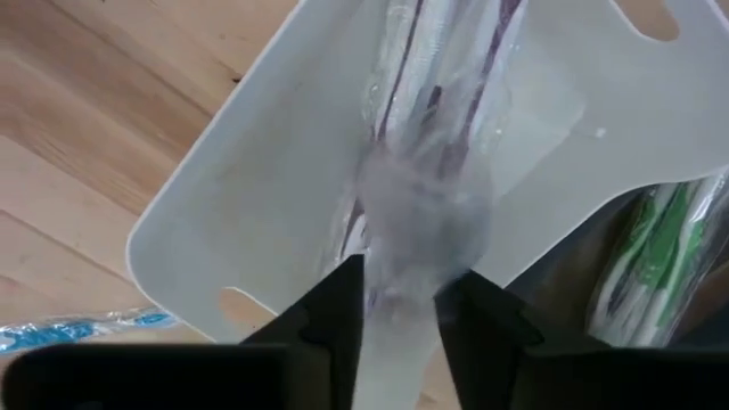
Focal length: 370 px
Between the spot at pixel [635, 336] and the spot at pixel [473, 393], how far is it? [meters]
0.197 m

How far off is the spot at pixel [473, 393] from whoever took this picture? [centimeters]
7.6 cm

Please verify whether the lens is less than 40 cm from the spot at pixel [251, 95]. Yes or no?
yes

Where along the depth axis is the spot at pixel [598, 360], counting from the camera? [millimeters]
41 mm

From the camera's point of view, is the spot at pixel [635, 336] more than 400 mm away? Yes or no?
no

